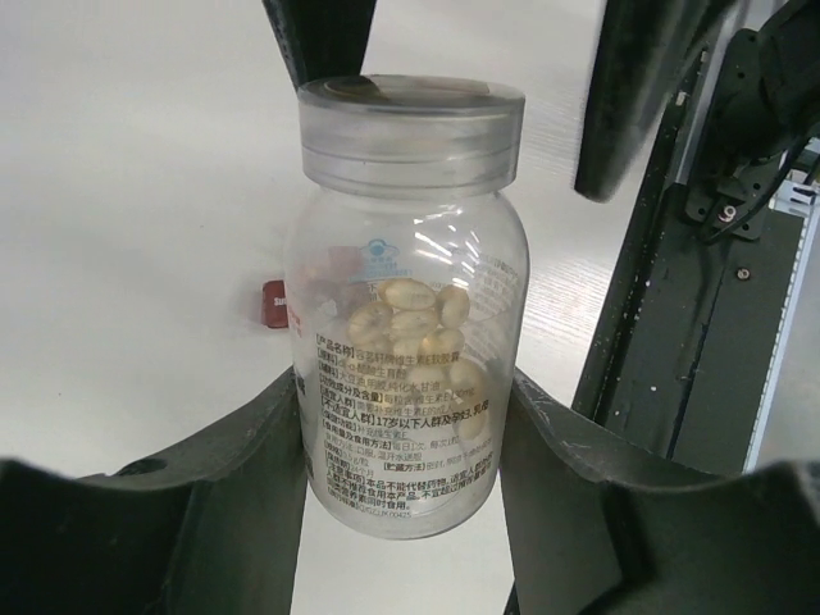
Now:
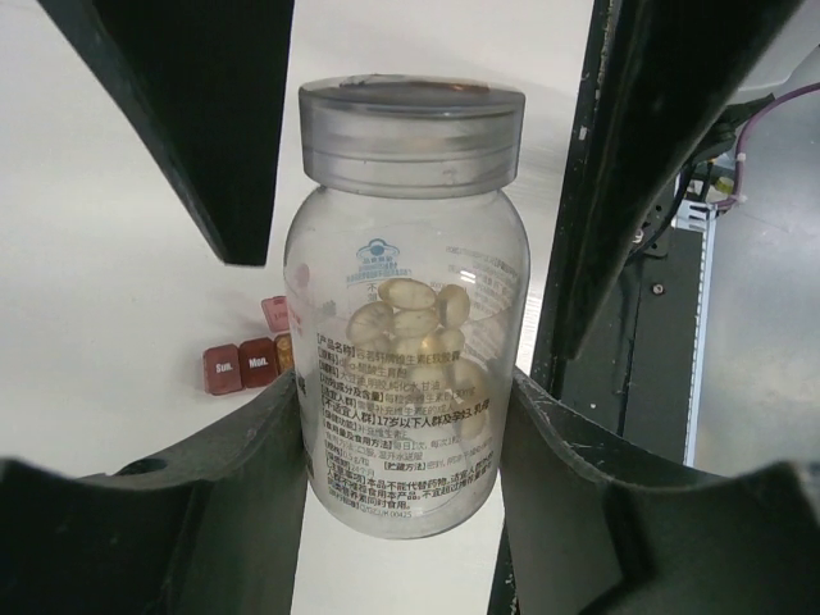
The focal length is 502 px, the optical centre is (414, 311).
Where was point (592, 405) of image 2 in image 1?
[653, 388]
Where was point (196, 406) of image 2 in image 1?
[253, 338]
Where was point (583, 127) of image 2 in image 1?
[682, 91]
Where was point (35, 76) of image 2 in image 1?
out of view
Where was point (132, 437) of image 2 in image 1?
[189, 359]
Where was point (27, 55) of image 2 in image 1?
out of view
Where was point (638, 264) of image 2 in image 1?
[724, 245]
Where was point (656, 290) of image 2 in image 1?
[741, 275]
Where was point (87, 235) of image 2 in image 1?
[164, 159]
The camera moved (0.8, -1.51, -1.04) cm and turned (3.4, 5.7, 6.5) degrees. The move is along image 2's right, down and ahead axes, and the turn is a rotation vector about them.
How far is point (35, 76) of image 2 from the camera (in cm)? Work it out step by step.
Same point in image 1: out of view, so can't triangulate
Depth by eye ≈ 47.4 cm
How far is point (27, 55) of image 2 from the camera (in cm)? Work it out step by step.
Same point in image 1: out of view, so can't triangulate
Depth by eye ≈ 47.8 cm
